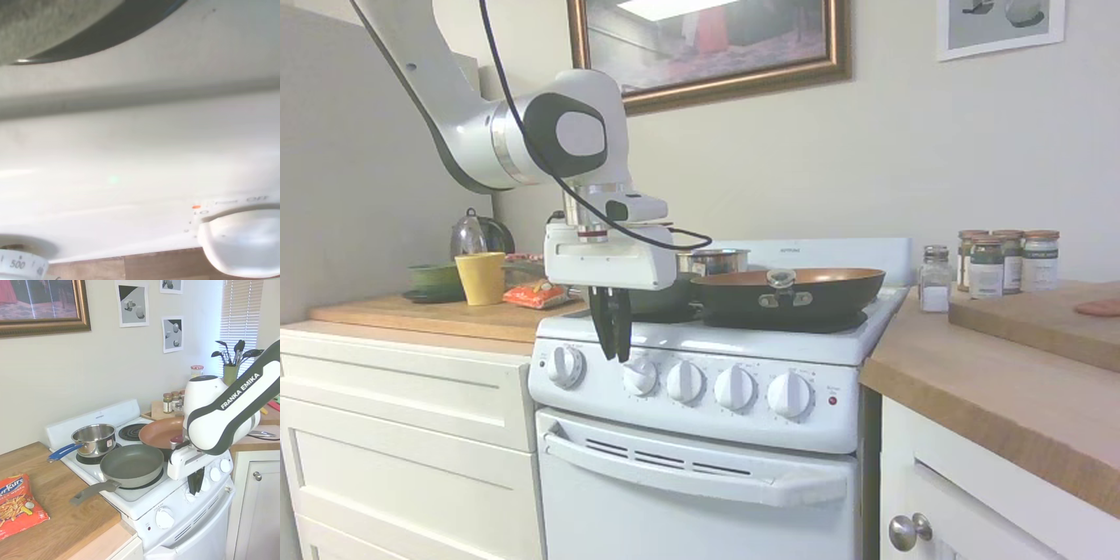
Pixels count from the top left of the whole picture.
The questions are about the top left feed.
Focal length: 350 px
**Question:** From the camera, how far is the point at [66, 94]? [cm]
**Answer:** I'd estimate 13.2 centimeters.

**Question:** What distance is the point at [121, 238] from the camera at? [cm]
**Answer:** Roughly 18.2 centimeters.

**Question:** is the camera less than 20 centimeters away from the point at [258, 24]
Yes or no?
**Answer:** yes

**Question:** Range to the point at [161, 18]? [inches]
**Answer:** 5.2 inches or so.

